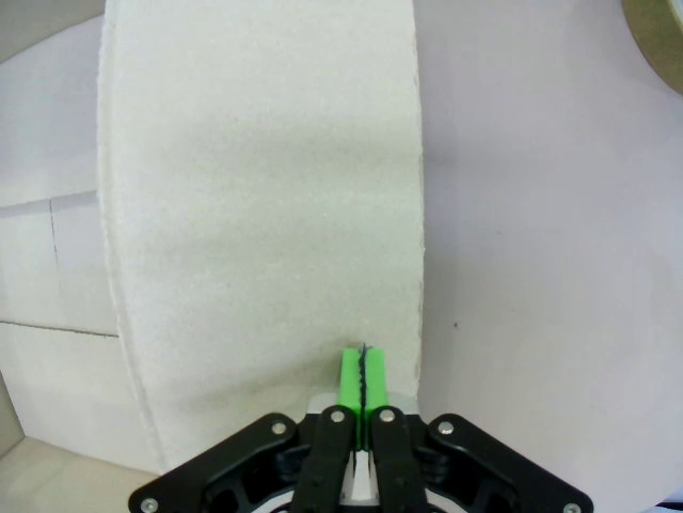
How far is pixel (156, 229) from pixel (502, 18) in inches? Format: JSON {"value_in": 8.5}
How far is pixel (67, 236) from pixel (284, 142) in inches? Format: JSON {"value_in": 7.1}
How far is pixel (279, 356) from pixel (646, 394) in inches? Format: JSON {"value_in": 11.3}
Depth reading at pixel (284, 142) in inches? Format: JSON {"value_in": 5.6}
In terms of distance from the camera, by what margin does pixel (631, 335) exceed pixel (502, 18) in inches? Format: JSON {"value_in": 1.5}
Checking: how far is pixel (156, 229) from my camera right now in inches? Format: JSON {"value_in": 5.6}
